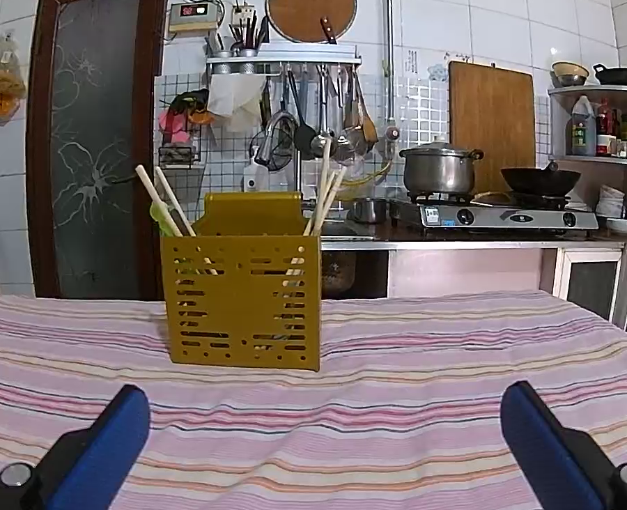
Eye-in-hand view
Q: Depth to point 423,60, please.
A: Around 1.65 m
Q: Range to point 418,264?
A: Around 1.22 m
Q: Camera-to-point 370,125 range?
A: Around 1.61 m
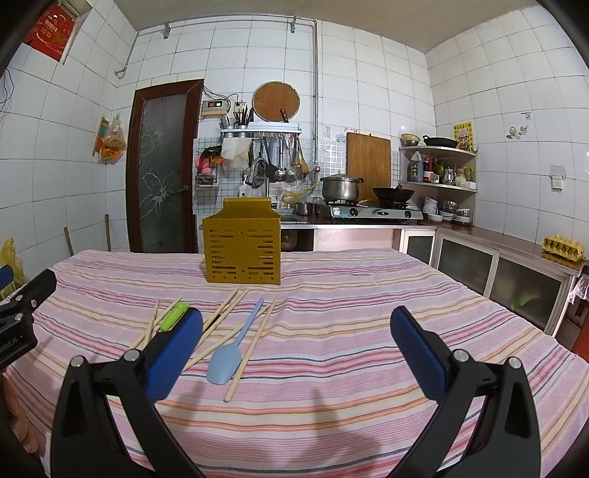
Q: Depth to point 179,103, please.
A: Around 1.42 m
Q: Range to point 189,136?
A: Around 1.49 m
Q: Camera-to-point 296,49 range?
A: Around 1.45 m
